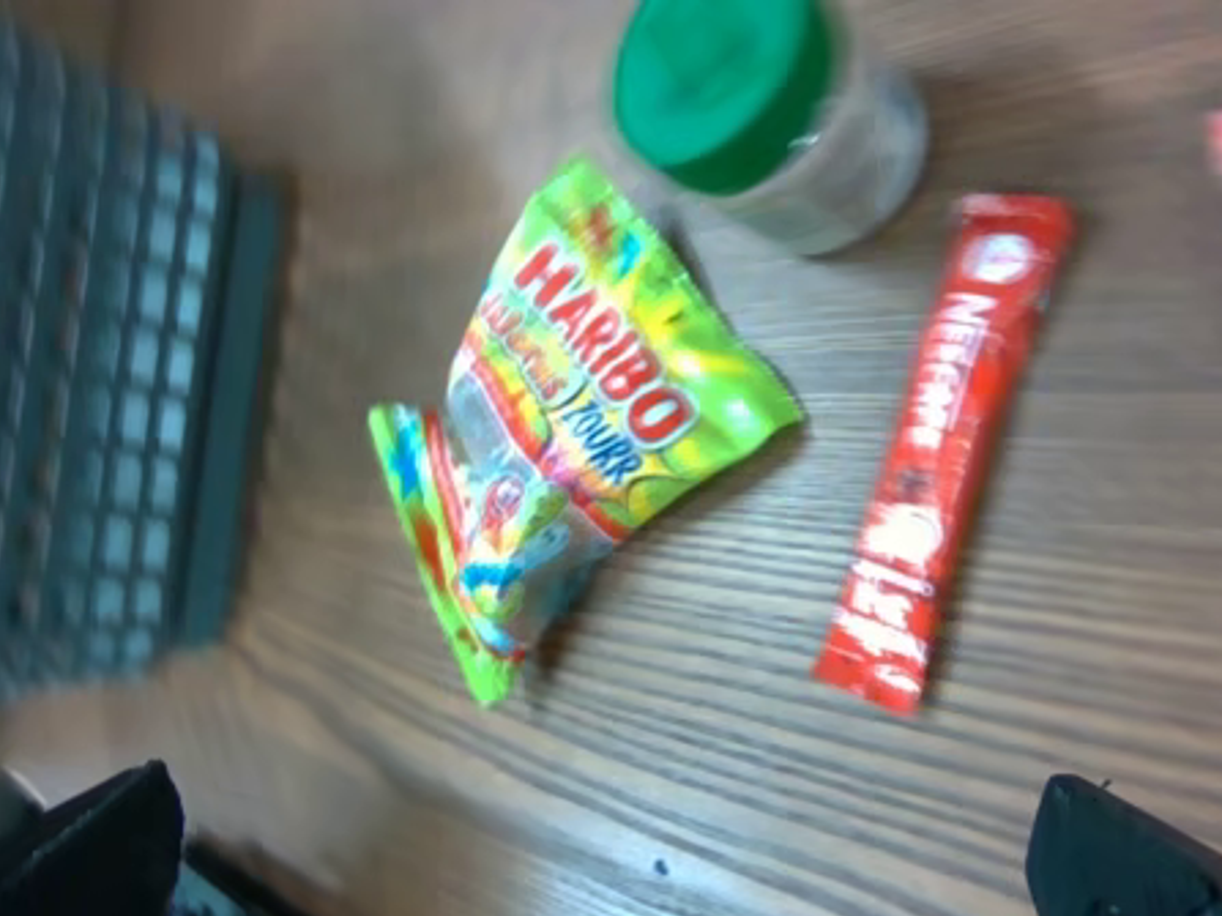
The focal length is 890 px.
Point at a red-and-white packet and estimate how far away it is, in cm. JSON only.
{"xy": [1015, 228], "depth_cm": 25.7}
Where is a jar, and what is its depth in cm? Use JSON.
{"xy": [780, 124], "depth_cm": 23.8}
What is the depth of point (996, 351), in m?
0.256
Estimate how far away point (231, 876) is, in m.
0.522
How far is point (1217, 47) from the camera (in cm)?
23.6
